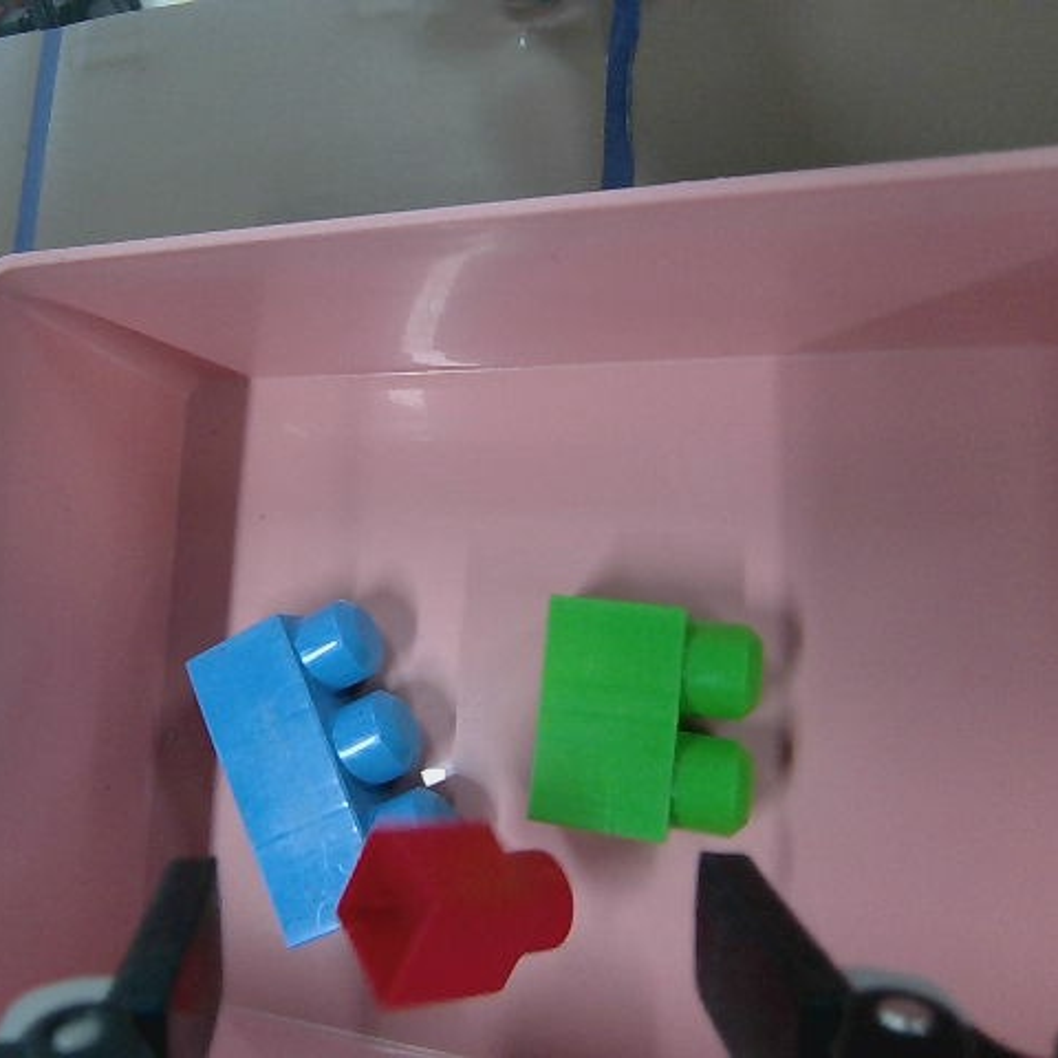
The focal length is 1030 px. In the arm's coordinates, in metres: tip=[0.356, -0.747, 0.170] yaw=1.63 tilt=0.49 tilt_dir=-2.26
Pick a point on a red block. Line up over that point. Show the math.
Red block: at (446, 909)
Spot straight below the gripper: (602, 832)
Gap right in the picture: about -0.030 m
Gap up in the picture: about -0.014 m
Picture right, in the arm's axes = (cos(yaw), sin(yaw)) = (cos(1.63), sin(1.63)) = (-0.059, 0.998)
Picture up, in the arm's axes = (-sin(yaw), cos(yaw)) = (-0.998, -0.059)
Move = gap right * picture right + gap up * picture up = -0.030 * (-0.059, 0.998) + (-0.014) * (-0.998, -0.059) = (0.016, -0.029) m
Target = tip + move = (0.356, -0.747) + (0.016, -0.029) = (0.372, -0.776) m
Length of the move = sqrt(0.016^2 + (-0.029)^2) = 0.033 m
Lined up before moving (within 0.02 m)? 0.033 >= 0.02, so no
